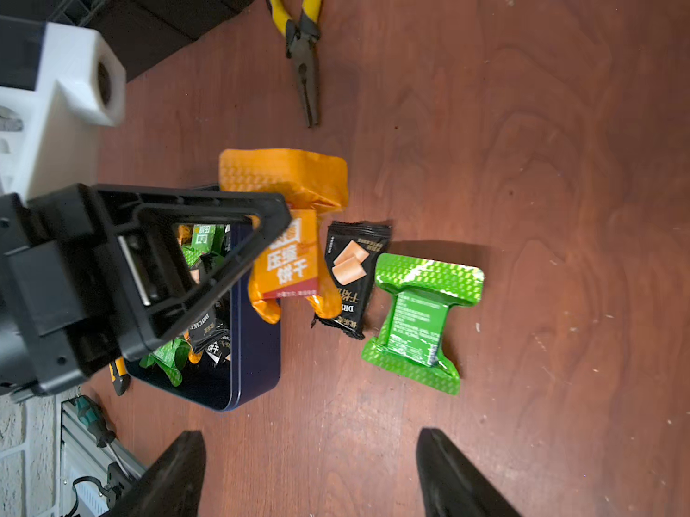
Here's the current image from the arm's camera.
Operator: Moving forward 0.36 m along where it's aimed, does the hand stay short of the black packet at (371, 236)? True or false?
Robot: False
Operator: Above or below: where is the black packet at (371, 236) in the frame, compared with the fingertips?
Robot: Above
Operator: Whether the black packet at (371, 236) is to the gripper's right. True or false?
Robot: True
